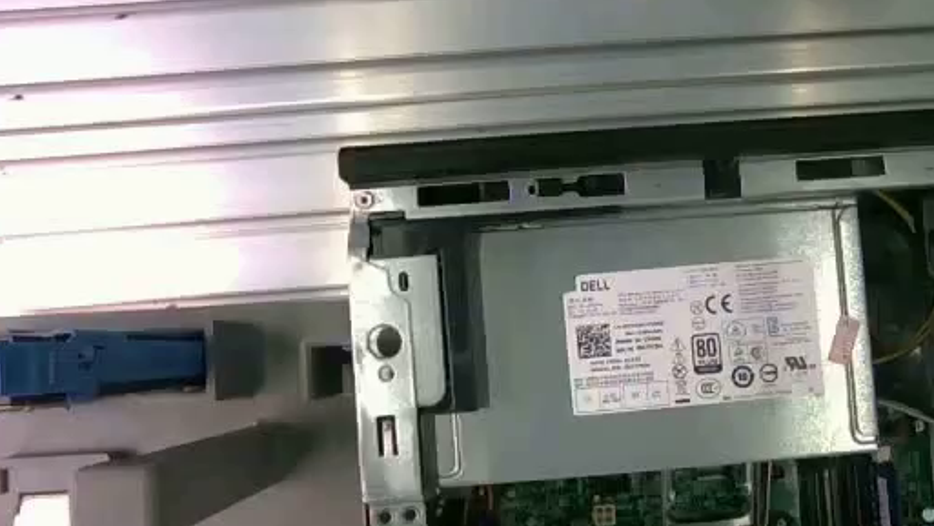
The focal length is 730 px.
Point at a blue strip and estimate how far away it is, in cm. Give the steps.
Pixel: (91, 366)
Edge pixels: (95, 330), (95, 397)
Apparent size = 397 - 330 = 67 px
Actual size: about 2.4 cm
Distance = focal length * actual size / apparent size = 730 * 2.4 / 67 = 26.1 cm
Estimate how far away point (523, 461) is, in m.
0.218
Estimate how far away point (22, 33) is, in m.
0.382
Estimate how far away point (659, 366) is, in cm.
22.0
